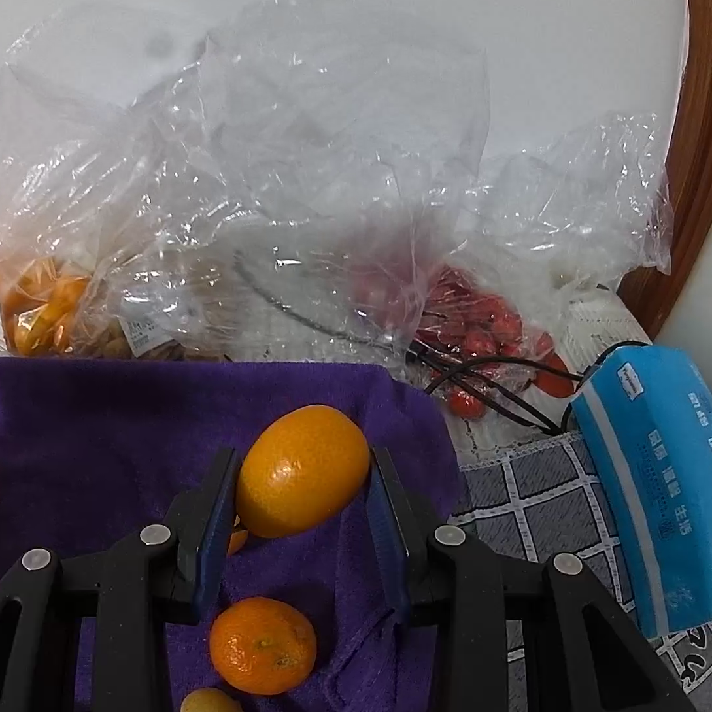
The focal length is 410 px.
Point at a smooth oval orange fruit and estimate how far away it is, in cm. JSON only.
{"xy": [307, 465], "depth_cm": 10.1}
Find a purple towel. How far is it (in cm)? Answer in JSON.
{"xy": [89, 447], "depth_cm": 21.0}
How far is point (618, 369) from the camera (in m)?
0.16
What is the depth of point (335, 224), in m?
0.17
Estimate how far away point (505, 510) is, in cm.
18.1
